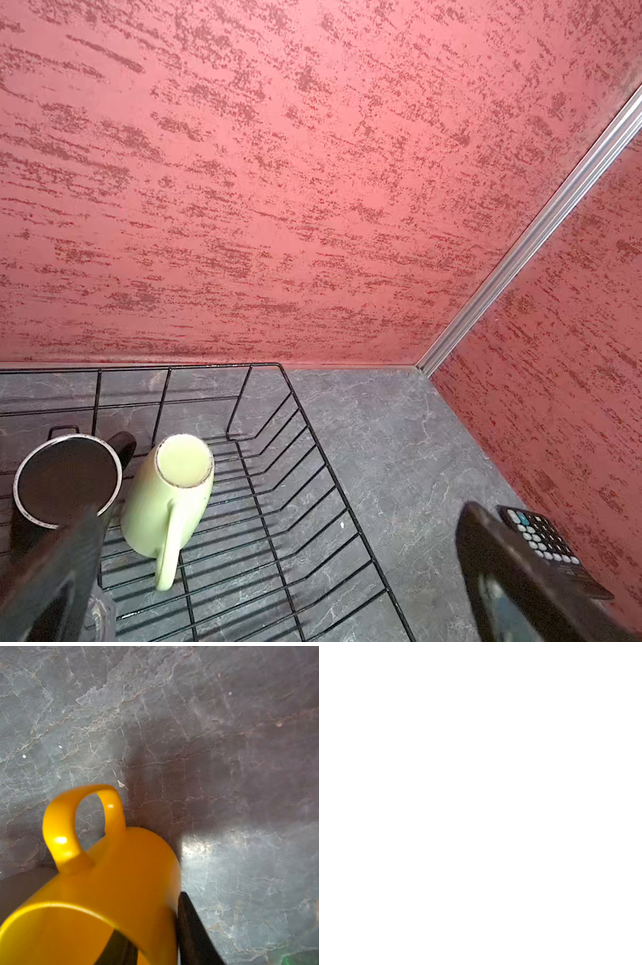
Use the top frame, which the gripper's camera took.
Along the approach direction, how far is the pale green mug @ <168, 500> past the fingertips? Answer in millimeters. approximately 158 mm
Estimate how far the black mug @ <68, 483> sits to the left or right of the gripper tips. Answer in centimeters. 17.3 cm left
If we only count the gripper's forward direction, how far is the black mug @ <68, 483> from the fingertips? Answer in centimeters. approximately 14.6 cm
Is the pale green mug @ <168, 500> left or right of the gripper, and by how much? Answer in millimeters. 99 mm left
